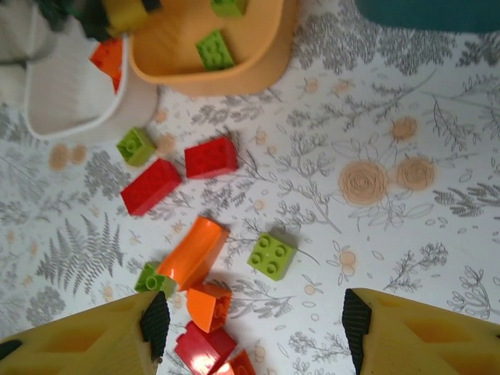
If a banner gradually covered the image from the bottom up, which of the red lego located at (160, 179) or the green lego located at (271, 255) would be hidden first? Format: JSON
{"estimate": "the green lego"}
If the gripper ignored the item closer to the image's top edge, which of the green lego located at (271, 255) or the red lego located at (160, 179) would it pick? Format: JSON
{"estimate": "the green lego"}
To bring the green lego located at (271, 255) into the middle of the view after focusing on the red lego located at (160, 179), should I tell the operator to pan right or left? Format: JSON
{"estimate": "right"}
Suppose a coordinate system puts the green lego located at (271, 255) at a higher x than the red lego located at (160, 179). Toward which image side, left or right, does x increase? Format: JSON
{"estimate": "right"}
